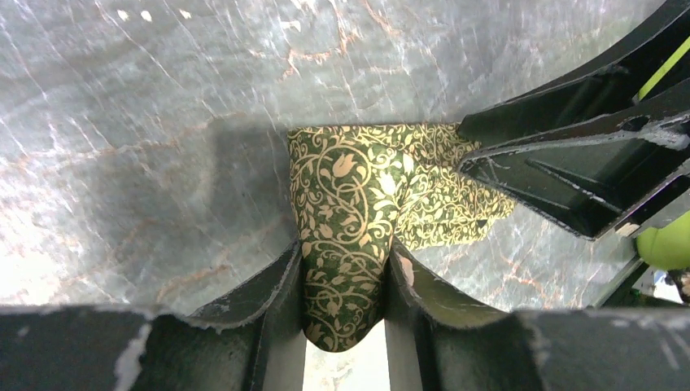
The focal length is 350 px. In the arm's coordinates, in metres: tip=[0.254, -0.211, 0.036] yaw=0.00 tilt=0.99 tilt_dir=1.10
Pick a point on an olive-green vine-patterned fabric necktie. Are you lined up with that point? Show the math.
Olive-green vine-patterned fabric necktie: pixel (379, 187)
Spot straight below the gripper: (313, 232)
Offset right in the image ~ -0.015 m (measured parallel to the ground, though from here the point appears right of the landing spot)
Offset up in the image ~ 0.023 m
Image right, in the arm's axes = (cos(yaw), sin(yaw)) = (cos(0.00), sin(0.00)) = (1.000, 0.000)
Image up, in the arm's axes = (-sin(yaw), cos(yaw)) = (0.000, 1.000)
Move = offset right * image right + offset up * image up = -0.015 * (1.000, 0.000) + 0.023 * (0.000, 1.000) = (-0.015, 0.023) m
Goal = tip + move = (0.254, -0.211) + (-0.015, 0.023) = (0.239, -0.188) m
Distance to move = sqrt((-0.015)**2 + 0.023**2) = 0.027 m
Lined up (within 0.02 m)? 0.027 >= 0.02, so no
